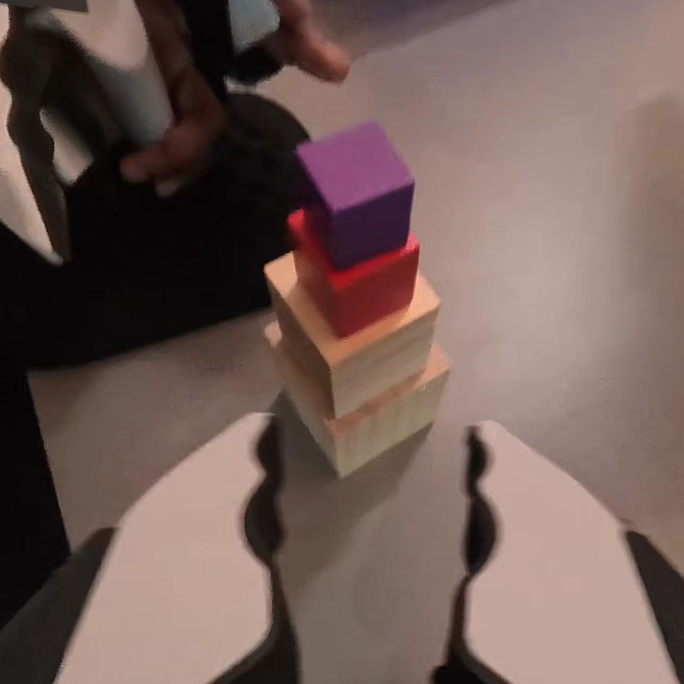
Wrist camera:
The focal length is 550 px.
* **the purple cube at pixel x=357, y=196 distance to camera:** 0.127m
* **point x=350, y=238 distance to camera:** 0.134m
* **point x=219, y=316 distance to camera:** 0.267m
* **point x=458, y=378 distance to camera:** 0.252m
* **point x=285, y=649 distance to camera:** 0.070m
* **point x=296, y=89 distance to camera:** 0.349m
